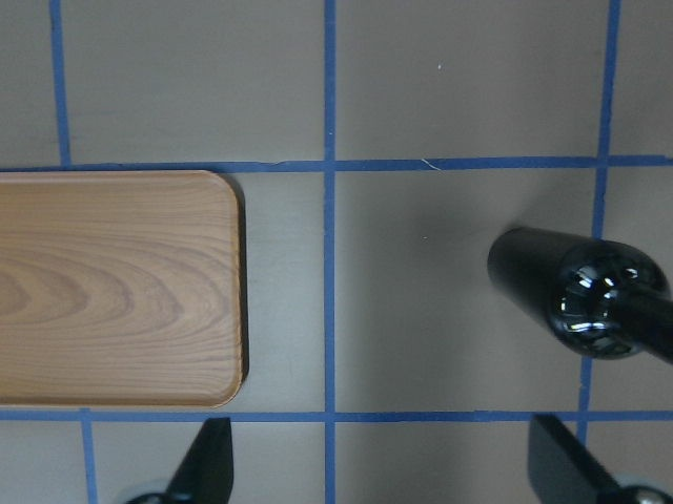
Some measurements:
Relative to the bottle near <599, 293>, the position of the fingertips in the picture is lower.
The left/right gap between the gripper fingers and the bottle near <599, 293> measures 14 centimeters to the right.
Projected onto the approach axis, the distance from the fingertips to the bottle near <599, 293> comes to 12 centimeters.
